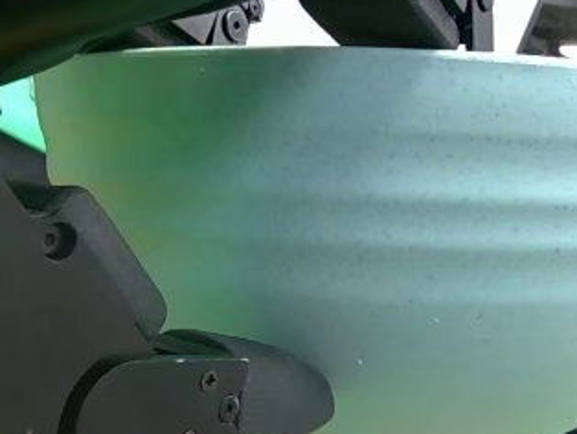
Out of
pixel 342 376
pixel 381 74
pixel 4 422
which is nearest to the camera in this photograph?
pixel 4 422

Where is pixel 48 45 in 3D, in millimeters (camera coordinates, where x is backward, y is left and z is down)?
(-82, 26, -19)

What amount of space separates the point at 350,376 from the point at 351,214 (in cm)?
3.7

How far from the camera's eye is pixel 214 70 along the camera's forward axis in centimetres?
14.5

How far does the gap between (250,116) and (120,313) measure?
5.1 centimetres

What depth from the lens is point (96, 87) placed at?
16.9 centimetres

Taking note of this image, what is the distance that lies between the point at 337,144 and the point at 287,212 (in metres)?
0.02

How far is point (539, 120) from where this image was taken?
13.4cm

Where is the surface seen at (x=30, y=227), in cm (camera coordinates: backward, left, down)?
(-9.7, 3.2, 0.1)

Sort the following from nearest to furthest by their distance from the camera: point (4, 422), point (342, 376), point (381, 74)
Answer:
point (4, 422) → point (381, 74) → point (342, 376)

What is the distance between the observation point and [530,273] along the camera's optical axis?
0.15 meters

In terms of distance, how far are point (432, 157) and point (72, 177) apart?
93 millimetres

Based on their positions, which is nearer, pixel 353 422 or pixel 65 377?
pixel 65 377

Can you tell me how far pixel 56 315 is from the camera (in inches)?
4.03

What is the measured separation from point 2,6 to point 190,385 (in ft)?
0.22

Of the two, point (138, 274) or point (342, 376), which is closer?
point (138, 274)

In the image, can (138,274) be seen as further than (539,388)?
No

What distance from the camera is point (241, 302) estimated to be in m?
0.15

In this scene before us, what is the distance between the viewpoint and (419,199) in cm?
13.8

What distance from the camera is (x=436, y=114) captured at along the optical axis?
134mm

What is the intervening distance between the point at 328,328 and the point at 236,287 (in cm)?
2.1

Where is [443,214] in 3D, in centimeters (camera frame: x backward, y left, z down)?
(-13.9, -3.0, -0.1)

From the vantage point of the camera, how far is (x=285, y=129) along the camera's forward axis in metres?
0.14
